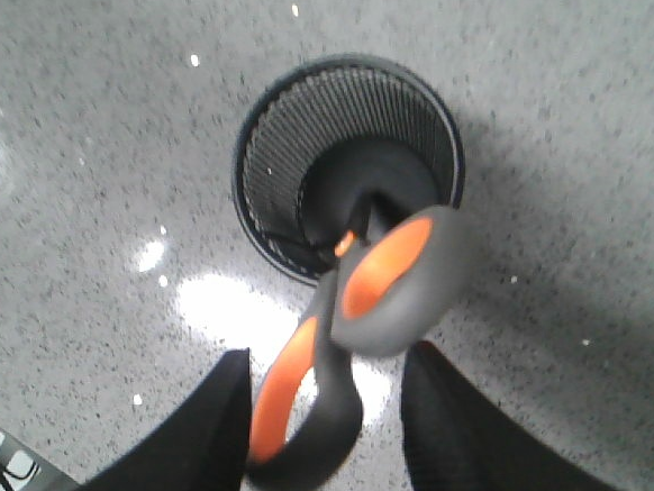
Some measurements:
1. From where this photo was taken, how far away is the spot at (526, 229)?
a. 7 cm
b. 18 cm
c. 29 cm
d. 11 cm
c
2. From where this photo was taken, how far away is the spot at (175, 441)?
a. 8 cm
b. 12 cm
a
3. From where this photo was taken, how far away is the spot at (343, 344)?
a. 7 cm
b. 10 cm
b
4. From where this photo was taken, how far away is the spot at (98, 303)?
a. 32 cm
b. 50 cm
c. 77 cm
a
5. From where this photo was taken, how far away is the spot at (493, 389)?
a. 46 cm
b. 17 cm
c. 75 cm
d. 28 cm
d
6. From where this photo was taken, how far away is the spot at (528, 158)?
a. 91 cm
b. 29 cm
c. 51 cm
b
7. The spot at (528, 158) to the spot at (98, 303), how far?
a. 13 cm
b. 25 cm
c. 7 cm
b
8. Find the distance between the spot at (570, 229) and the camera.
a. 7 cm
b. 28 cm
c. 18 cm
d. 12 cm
b
